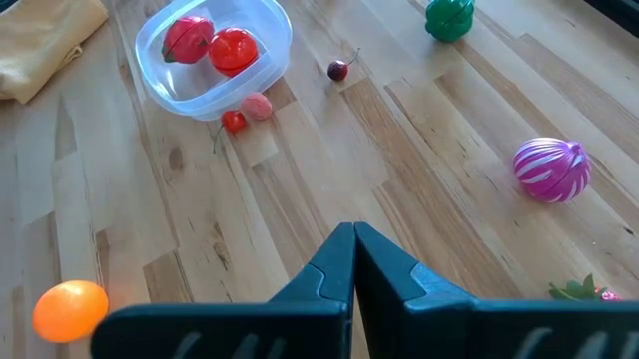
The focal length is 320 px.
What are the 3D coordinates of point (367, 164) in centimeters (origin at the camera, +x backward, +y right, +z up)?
(-32.7, 4.5, 1.7)

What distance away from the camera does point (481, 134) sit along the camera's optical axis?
318 millimetres

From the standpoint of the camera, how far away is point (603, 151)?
0.29 meters

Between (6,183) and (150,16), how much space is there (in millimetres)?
302

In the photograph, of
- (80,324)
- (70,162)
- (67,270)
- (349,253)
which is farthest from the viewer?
(70,162)

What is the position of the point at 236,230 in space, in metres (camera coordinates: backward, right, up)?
(-0.325, -0.087, -0.050)

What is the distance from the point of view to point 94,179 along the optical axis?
0.39 m

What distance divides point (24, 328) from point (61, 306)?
9.7 cm

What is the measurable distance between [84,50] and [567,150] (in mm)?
628

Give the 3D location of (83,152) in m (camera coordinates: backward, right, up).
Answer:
(-0.405, -0.302, 0.037)

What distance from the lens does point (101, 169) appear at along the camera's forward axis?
389 mm

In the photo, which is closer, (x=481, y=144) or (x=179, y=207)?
(x=481, y=144)

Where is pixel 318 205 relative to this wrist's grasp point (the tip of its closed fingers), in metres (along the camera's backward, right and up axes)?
(-0.210, -0.015, -0.006)

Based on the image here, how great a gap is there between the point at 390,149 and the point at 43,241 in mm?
399

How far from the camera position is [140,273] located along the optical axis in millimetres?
326

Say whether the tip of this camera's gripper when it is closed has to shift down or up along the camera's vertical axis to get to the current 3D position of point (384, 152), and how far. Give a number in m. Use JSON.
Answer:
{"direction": "up", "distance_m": 0.048}

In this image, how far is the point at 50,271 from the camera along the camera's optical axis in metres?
0.35

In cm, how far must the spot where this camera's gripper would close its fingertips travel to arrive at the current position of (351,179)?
21.7

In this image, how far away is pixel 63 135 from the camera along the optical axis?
0.42 meters

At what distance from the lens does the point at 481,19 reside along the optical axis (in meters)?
0.37

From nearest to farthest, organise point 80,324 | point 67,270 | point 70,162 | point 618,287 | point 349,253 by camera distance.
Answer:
point 349,253
point 618,287
point 80,324
point 67,270
point 70,162

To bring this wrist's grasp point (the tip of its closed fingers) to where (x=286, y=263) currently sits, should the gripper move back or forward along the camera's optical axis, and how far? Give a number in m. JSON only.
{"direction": "forward", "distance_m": 0.193}

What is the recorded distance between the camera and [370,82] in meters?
0.37

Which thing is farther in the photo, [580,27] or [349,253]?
[580,27]

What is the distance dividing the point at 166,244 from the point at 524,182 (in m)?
0.34

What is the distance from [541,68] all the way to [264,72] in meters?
0.29

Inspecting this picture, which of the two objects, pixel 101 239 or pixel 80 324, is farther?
pixel 101 239
